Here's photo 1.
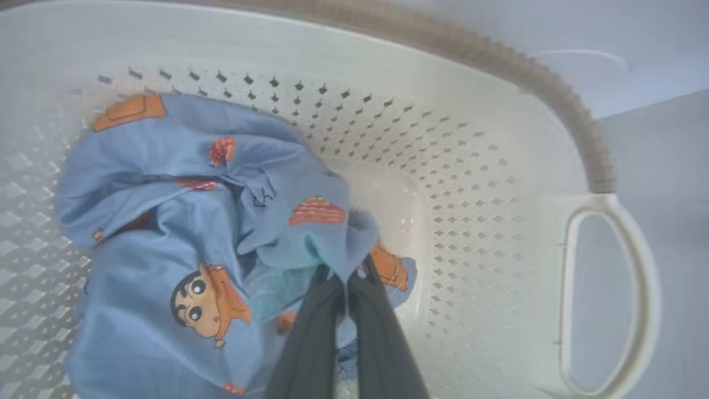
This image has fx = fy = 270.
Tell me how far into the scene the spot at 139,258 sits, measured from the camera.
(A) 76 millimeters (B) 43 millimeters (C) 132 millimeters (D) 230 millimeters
(C)

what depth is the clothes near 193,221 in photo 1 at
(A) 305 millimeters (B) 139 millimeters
(B)

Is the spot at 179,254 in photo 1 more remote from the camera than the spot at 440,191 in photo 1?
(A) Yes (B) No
(B)

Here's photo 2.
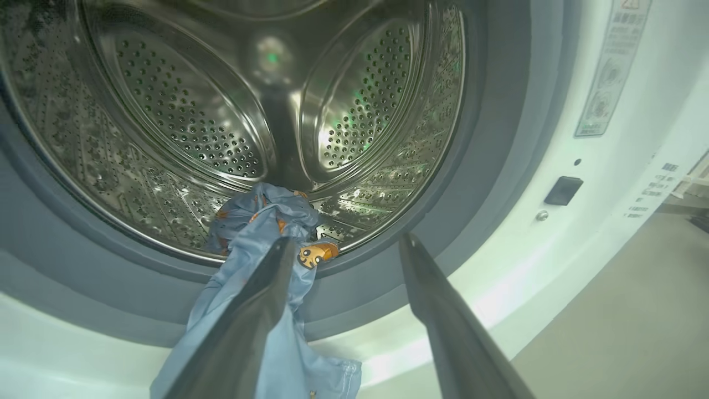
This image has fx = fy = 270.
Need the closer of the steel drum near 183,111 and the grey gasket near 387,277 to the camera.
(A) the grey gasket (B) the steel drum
(A)

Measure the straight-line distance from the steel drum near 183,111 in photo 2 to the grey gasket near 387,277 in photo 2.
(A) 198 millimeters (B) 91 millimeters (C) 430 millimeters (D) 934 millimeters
(C)

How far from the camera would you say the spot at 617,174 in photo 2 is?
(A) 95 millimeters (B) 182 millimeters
(B)

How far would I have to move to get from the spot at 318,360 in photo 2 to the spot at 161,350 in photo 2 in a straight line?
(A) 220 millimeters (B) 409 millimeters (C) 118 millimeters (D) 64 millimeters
(C)

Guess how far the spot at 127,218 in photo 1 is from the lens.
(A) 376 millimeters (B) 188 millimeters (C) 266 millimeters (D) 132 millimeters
(D)

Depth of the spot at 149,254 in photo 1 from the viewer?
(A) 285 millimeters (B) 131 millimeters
(B)

